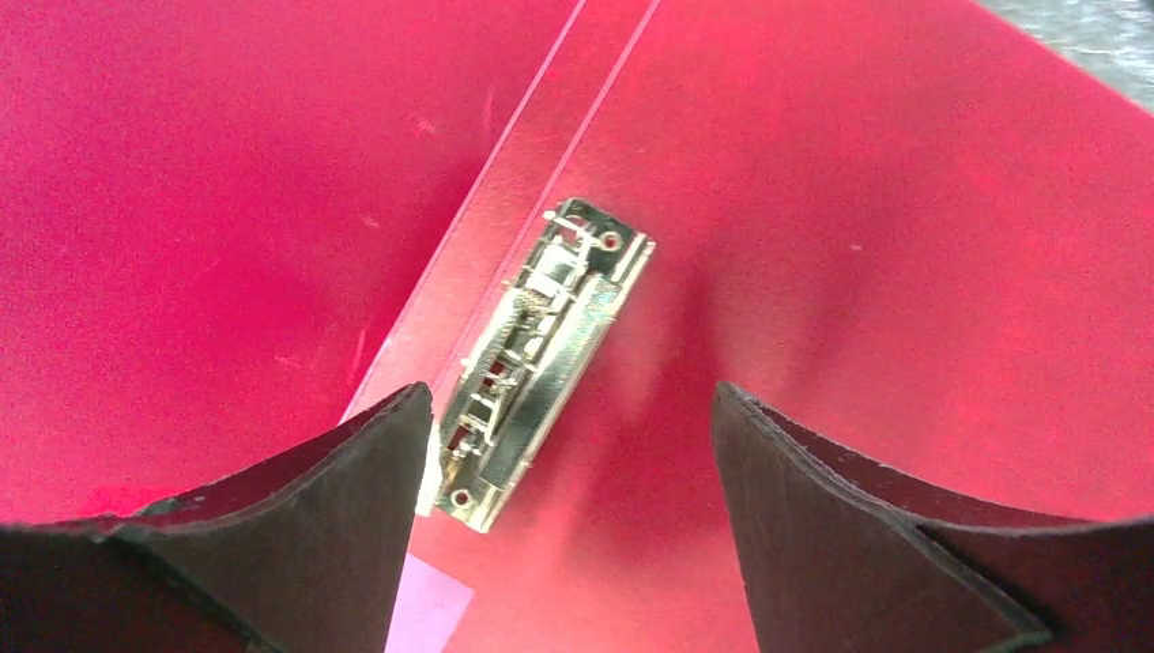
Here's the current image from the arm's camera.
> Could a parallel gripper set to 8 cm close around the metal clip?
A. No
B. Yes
B
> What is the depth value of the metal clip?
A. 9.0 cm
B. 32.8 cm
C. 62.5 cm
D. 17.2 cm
D
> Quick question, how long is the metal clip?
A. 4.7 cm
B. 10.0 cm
B
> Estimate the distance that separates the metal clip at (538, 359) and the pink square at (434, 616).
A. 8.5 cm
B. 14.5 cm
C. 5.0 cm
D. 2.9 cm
A
